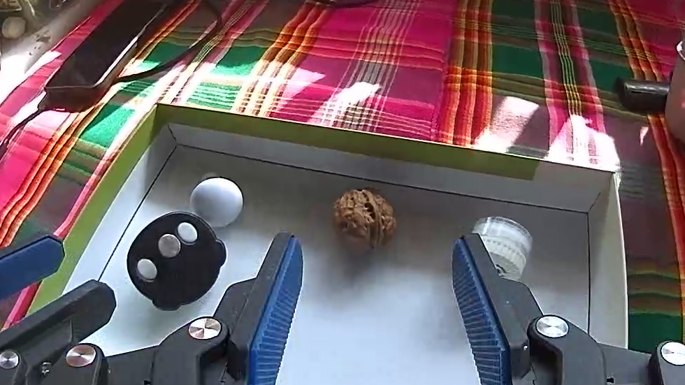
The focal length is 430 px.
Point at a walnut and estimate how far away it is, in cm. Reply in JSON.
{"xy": [362, 212], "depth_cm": 17.9}
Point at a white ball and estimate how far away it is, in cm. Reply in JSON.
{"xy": [214, 200], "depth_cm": 19.1}
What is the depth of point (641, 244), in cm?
18.5
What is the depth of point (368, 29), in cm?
31.4
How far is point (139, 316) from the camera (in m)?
0.171
